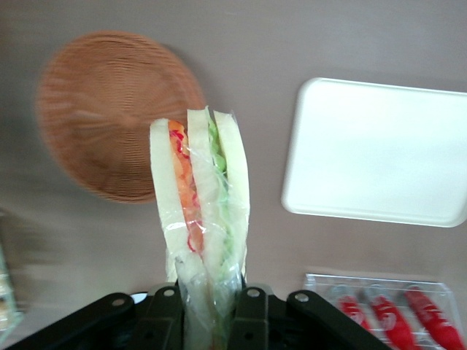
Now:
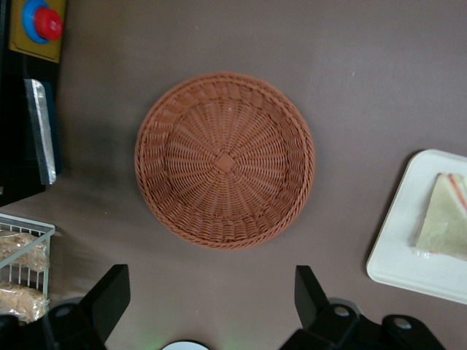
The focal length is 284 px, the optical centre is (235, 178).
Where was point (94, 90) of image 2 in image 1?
out of view
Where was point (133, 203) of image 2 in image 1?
[59, 174]
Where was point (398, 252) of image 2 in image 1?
[311, 182]
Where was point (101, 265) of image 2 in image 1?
[46, 236]
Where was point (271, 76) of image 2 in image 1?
[153, 29]
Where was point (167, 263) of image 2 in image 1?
[105, 225]
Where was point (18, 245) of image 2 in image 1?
out of view
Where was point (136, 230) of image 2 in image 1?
[69, 199]
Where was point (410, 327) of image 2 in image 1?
on the gripper
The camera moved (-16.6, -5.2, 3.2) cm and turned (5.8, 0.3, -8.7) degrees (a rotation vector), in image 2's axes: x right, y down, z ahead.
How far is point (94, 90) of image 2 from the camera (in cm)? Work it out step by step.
Same point in image 1: out of view, so can't triangulate
Depth by eye ≈ 49.7 cm
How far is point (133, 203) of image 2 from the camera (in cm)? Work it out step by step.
Same point in image 1: (59, 174)
Lens distortion: small
With the camera's turn undone = (59, 174) rotated by (-5.8, -0.3, 8.7) degrees = (58, 176)
Shift in x = 58 − 133 = -75 px
Pixels from centre = 58 − 235 = -177 px
Depth = (focal length × move right − pixels from centre × move ahead) ÷ shift = (284 × (-16.6) − (-177) × 3.2) ÷ (-75) = (-4714.4 − (-566.4)) ÷ (-75) = -4148 ÷ (-75) = 55.3 cm
